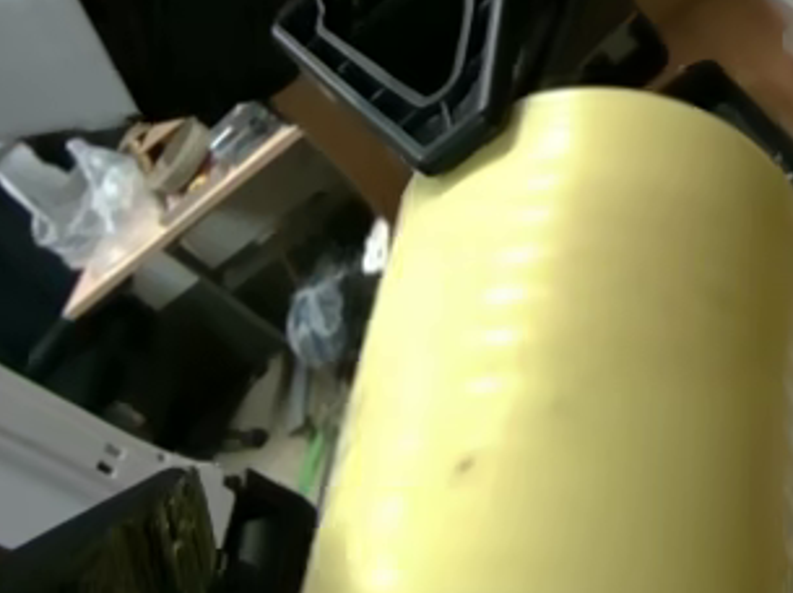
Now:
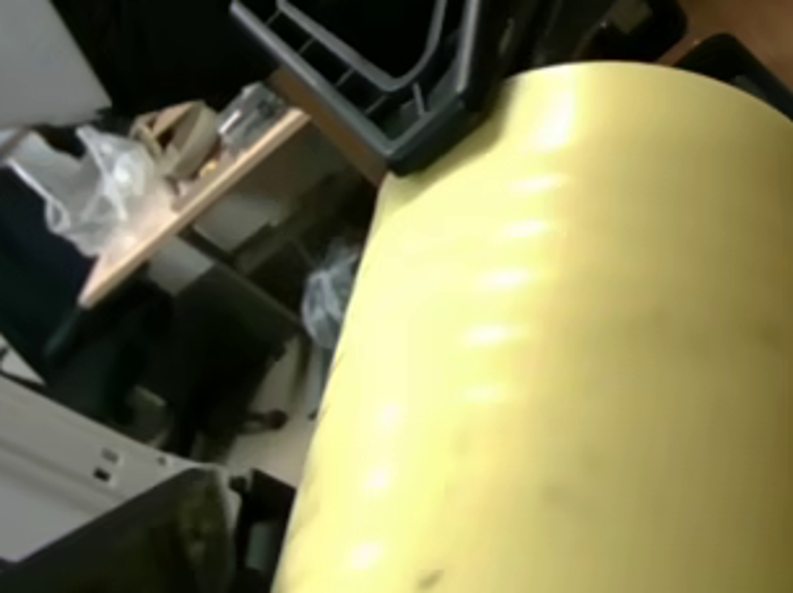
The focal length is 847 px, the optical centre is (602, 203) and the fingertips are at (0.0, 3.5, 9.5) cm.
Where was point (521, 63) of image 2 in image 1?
[530, 87]
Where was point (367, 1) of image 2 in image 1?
[396, 30]
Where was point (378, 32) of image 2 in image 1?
[407, 57]
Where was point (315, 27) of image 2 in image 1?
[351, 50]
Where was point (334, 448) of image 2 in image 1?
[377, 381]
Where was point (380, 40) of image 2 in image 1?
[409, 63]
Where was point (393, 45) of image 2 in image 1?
[422, 68]
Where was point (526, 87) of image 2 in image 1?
[533, 106]
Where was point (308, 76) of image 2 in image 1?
[344, 92]
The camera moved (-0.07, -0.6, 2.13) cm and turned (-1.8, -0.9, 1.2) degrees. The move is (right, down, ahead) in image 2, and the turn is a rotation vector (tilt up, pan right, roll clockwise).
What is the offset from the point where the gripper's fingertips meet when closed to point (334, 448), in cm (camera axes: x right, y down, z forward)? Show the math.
In image 1: (377, 381)
Lens distortion: small
With the camera's turn undone = (377, 381) rotated by (1.8, 0.9, -1.2) degrees = (396, 357)
Shift in y = 357 - 448 = -91 px
Pixels from centre = 357 - 203 = 154 px
Depth = (focal length * move down - pixels from centre * move ahead) / shift = (847 * (-0.6) - 154 * 2.13) / (-91) = (-508.2 - 328.02) / (-91) = -836.22 / (-91) = 9.2 cm
Right of the camera = (x - centre x) * depth / focal length = (334 - 602) * 9.2 / 847 = -2.9 cm
Down from the camera = (y - centre y) * depth / focal length = (448 - 203) * 9.2 / 847 = 2.7 cm
From the fingertips = (right, down, depth) - fingertips = (-2.9, 2.7, 9.2) - (0.0, 3.5, 9.5) = (-2.9, -0.8, -0.3) cm
Between the fingers? maybe
